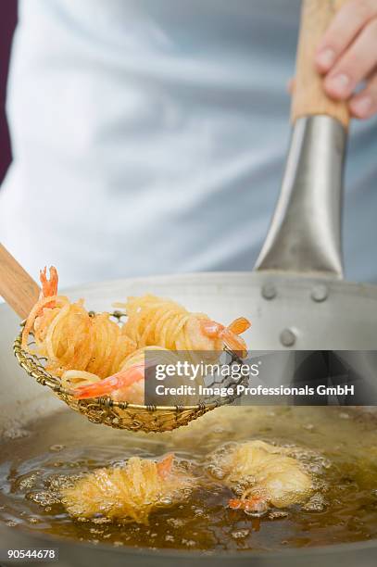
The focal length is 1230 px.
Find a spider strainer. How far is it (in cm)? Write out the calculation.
Location: (124, 408)
Edges: (20, 365), (232, 402)
Size in the image = sqrt((232 - 20)^2 + (402 - 365)^2) = 215 px
True size ≈ 12.1 cm
Distance from the camera = focal length * true size / size in the image = 1230 * 12.1 / 215 = 69.2 cm
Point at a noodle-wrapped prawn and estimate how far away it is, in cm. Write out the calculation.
Location: (129, 490)
Edges: (63, 502), (193, 478)
Size in the image = sqrt((193 - 63)^2 + (502 - 478)^2) = 132 px
True size ≈ 7.5 cm
Distance from the camera = focal length * true size / size in the image = 1230 * 7.5 / 132 = 69.9 cm
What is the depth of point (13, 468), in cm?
74.9
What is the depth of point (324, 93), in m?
0.890
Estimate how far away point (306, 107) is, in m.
0.890
